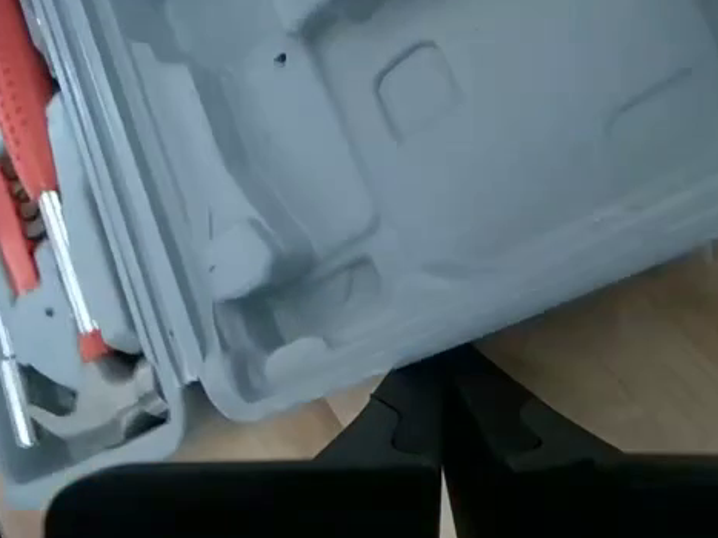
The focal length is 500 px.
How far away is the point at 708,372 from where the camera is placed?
0.263 feet

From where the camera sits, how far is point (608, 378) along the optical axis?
9.0 cm

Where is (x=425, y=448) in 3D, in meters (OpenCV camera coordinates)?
(0.008, 0.022, 0.061)

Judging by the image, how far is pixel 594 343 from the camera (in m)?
0.091

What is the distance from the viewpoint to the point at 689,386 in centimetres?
8.2

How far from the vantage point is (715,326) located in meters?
0.079

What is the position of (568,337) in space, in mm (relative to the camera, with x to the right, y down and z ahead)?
(40, 13, 94)

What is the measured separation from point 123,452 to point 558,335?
0.117 m

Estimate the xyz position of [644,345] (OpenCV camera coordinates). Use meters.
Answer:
(0.051, 0.014, 0.086)

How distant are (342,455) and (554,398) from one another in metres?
0.056

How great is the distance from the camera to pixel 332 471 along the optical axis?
3.6 centimetres

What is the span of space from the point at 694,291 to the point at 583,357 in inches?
0.88

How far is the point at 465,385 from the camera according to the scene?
0.260 feet

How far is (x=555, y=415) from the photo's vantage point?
0.222 ft

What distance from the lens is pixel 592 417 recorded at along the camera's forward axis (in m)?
0.092

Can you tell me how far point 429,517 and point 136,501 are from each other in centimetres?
2.1
